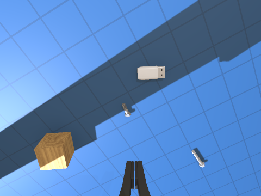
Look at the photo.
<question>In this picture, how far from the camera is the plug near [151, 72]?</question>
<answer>24.0 cm.</answer>
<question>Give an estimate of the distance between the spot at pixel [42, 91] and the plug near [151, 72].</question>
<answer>17.3 cm.</answer>
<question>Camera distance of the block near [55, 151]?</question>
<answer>24.6 cm.</answer>
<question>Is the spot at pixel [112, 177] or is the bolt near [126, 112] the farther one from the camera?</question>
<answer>The spot at pixel [112, 177].</answer>
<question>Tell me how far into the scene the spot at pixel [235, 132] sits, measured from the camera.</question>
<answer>29.8 cm.</answer>
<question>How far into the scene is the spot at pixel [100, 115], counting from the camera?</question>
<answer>27.3 cm.</answer>
